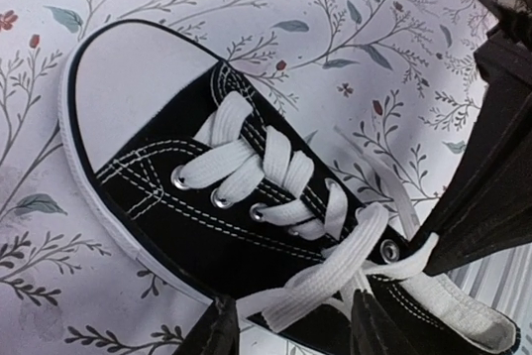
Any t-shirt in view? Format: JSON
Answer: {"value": false}
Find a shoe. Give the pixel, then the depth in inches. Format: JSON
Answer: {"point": [178, 201], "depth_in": 5}
